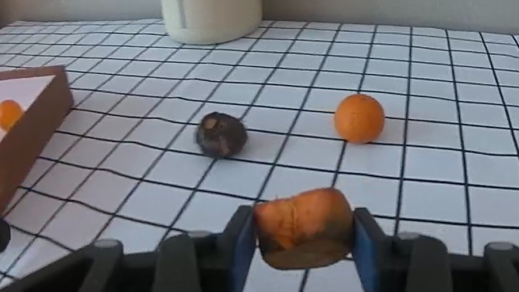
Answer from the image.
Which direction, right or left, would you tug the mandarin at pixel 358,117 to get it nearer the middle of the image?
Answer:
left
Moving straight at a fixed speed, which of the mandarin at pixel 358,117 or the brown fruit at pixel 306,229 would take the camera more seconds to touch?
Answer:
the mandarin
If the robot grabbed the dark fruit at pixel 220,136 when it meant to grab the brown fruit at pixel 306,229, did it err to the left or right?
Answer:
left
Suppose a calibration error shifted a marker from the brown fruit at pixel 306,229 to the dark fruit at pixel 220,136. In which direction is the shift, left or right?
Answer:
left
